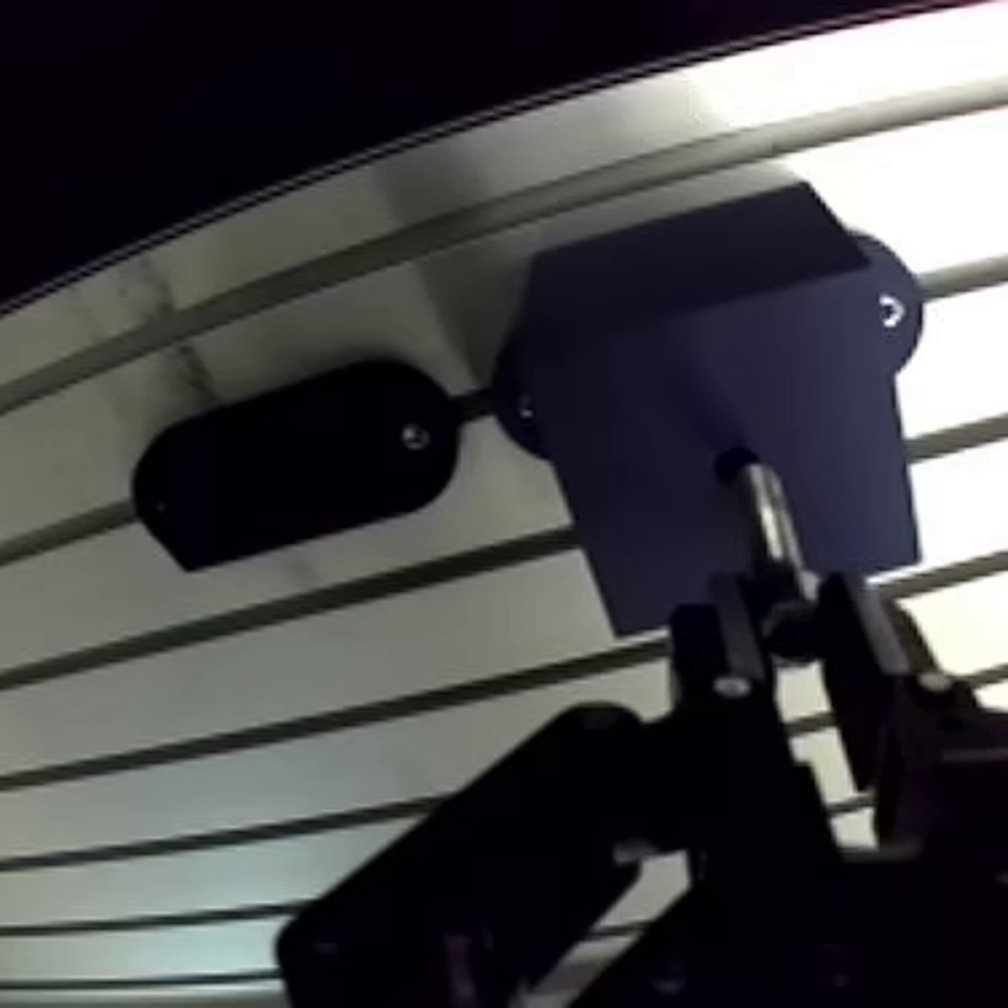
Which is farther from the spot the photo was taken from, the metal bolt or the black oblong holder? The black oblong holder.
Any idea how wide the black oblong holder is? 4.4cm.
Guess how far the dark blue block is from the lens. 20.7cm.
